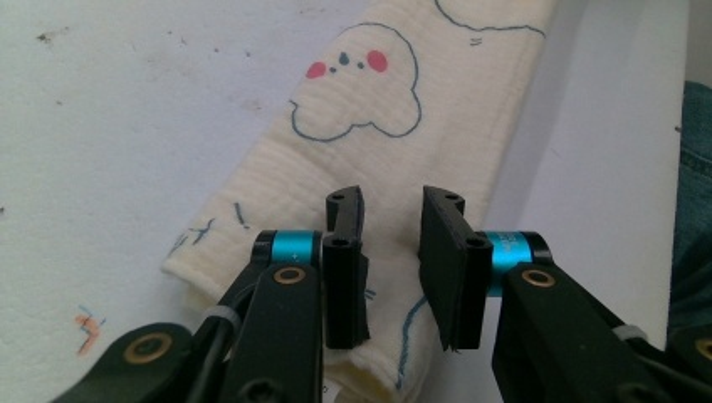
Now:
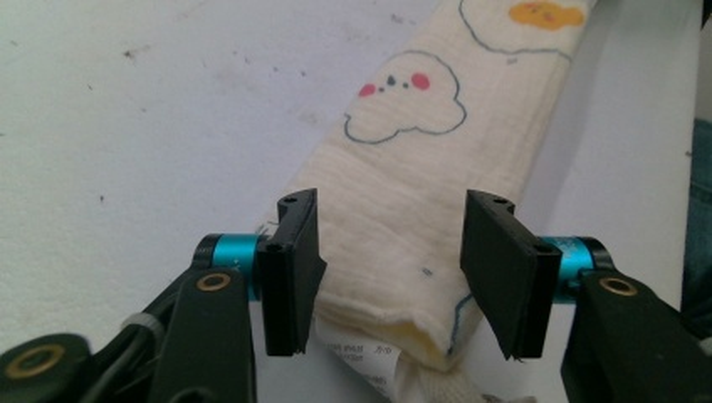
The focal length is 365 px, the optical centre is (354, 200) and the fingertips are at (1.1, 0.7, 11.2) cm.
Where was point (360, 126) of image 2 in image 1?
[309, 118]
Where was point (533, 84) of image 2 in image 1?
[499, 71]
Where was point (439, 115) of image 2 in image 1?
[396, 106]
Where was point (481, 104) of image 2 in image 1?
[442, 94]
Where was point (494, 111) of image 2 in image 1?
[456, 103]
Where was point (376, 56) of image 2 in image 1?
[331, 30]
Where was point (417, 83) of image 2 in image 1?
[373, 63]
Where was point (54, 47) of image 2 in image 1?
out of view
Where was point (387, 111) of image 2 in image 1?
[339, 99]
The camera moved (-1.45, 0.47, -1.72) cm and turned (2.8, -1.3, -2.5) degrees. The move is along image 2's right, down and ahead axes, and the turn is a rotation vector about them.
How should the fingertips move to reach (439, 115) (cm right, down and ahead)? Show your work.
Same point in image 1: (396, 106)
Lens distortion: small
Corrected for the turn = (396, 106) rotated by (-2.8, 1.3, 2.5) degrees = (408, 127)
Disparity in x = 408 - 439 = -31 px
Pixels from centre = 408 - 354 = 54 px
Depth = (focal length * move right - pixels from centre * move ahead) / disparity = (365 * (-1.45) - 54 * (-1.72)) / (-31) = (-529.25 - (-92.88)) / (-31) = -436.37 / (-31) = 14.1 cm
Right of the camera = (x - centre x) * depth / focal length = (439 - 354) * 14.1 / 365 = 3.3 cm
Down from the camera = (y - centre y) * depth / focal length = (115 - 200) * 14.1 / 365 = -3.3 cm
From the fingertips = (right, down, depth) - fingertips = (3.3, -3.3, 14.1) - (1.1, 0.7, 11.2) = (2.2, -4.0, 2.9) cm
Between the fingers? no
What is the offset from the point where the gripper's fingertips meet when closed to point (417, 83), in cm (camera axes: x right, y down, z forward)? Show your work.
Same point in image 1: (373, 63)
Lens distortion: small
Corrected for the turn = (373, 63) rotated by (-2.8, 1.3, 2.5) degrees = (386, 84)
Disparity in x = 386 - 417 = -31 px
Pixels from centre = 386 - 354 = 32 px
Depth = (focal length * move right - pixels from centre * move ahead) / disparity = (365 * (-1.45) - 32 * (-1.72)) / (-31) = (-529.25 - (-55.04)) / (-31) = -474.21 / (-31) = 15.3 cm
Right of the camera = (x - centre x) * depth / focal length = (417 - 354) * 15.3 / 365 = 2.6 cm
Down from the camera = (y - centre y) * depth / focal length = (83 - 200) * 15.3 / 365 = -4.9 cm
From the fingertips = (right, down, depth) - fingertips = (2.6, -4.9, 15.3) - (1.1, 0.7, 11.2) = (1.5, -5.6, 4.1) cm
Between the fingers? no
